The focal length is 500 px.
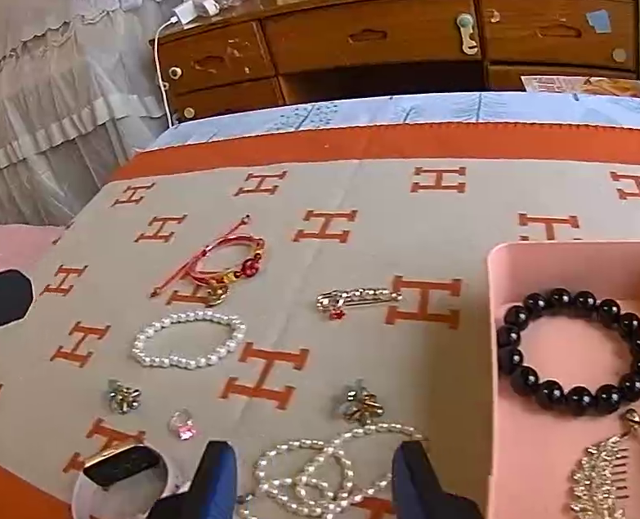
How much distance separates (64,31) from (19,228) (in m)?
0.703

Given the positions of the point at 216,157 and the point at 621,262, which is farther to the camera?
the point at 216,157

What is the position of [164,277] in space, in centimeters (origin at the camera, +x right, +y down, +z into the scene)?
(-12.9, 1.3, 40.3)

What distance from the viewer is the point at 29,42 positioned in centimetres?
132.6

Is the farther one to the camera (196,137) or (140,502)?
(196,137)

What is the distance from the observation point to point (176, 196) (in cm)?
51.9

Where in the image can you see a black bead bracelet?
[577,350]

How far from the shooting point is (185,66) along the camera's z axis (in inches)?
48.39

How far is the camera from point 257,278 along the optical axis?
36.8 cm

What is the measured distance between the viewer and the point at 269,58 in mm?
1154

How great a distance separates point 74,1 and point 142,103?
1.346 feet

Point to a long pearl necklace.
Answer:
[320,481]

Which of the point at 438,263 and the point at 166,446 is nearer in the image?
the point at 166,446

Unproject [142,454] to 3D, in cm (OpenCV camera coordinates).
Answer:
(-9.8, 10.5, 24.6)

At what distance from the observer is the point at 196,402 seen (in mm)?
287

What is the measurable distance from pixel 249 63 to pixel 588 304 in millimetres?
1106

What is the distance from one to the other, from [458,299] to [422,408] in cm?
8.4

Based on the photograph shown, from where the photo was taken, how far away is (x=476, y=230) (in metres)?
0.352

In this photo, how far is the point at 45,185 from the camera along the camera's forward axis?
1533mm
